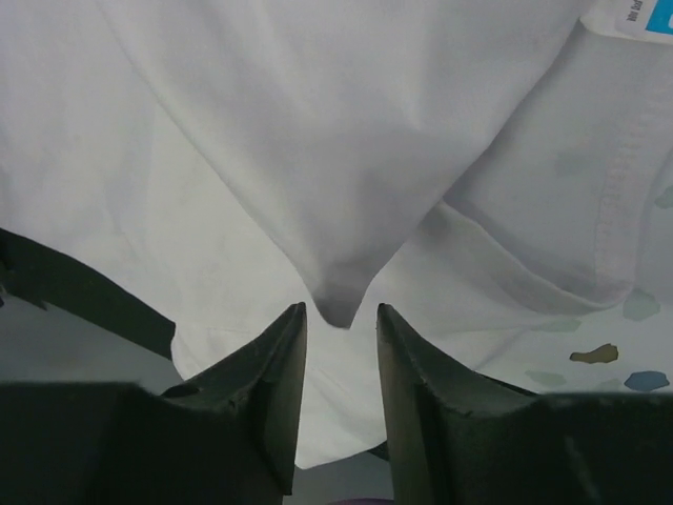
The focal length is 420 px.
Between pixel (510, 37) and pixel (494, 269), how far is it?
A) 2.7 centimeters B) 4.9 centimeters C) 8.8 centimeters
=> C)
Where along the depth axis is pixel (564, 167), counting from the camera?
A) 52.2 centimeters B) 13.9 centimeters C) 7.1 centimeters D) 26.9 centimeters
=> B)
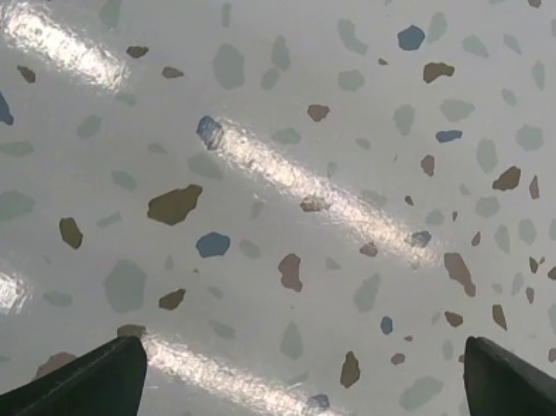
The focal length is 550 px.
Between pixel (551, 317) and pixel (321, 388), how far is it?
A) 8.5 centimeters B) 15.0 centimeters
=> B)
Where along the depth axis is pixel (321, 388), counting from the camera?
A) 15.8 centimeters B) 27.8 centimeters
=> B)
